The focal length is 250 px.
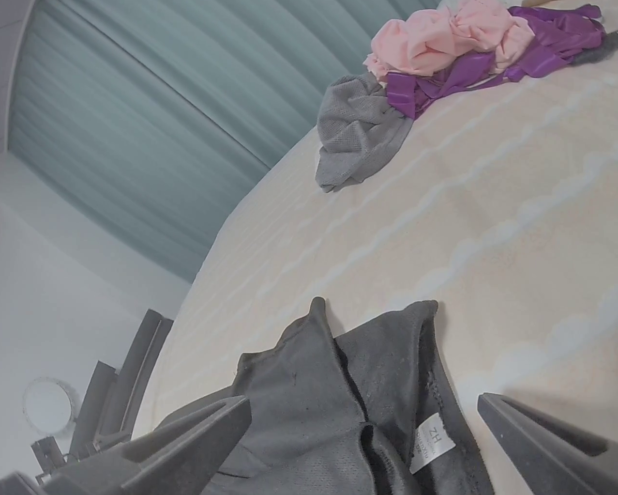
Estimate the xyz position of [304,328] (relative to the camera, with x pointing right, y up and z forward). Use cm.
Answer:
(-0.5, -7.1, 21.6)

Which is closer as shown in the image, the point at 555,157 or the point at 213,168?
the point at 555,157

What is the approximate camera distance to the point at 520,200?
12.6 cm

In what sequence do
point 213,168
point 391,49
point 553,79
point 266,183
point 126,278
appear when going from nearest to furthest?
point 553,79
point 391,49
point 266,183
point 213,168
point 126,278

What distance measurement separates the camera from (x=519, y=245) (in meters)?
0.112

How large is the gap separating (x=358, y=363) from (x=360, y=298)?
0.060 m

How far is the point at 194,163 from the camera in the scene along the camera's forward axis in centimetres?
171.0

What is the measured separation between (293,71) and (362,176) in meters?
1.313

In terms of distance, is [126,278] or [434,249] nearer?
[434,249]

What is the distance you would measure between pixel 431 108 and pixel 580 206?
29.0cm

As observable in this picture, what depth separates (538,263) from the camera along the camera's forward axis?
98mm

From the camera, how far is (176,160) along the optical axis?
1697mm

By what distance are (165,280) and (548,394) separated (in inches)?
112.48

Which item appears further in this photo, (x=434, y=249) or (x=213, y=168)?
(x=213, y=168)

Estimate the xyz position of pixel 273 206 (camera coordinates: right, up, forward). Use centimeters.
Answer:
(-9.6, 10.8, 67.5)

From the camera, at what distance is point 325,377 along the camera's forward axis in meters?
0.159

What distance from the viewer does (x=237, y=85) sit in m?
1.356

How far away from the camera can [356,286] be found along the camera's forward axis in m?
0.209

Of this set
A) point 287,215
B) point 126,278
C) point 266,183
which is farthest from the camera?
point 126,278

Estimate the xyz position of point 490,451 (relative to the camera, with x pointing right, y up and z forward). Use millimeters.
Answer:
(75, -87, 68)

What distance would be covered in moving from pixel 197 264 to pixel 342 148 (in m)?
2.343

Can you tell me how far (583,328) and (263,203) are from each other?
83.1cm

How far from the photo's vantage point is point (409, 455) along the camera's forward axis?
92 mm
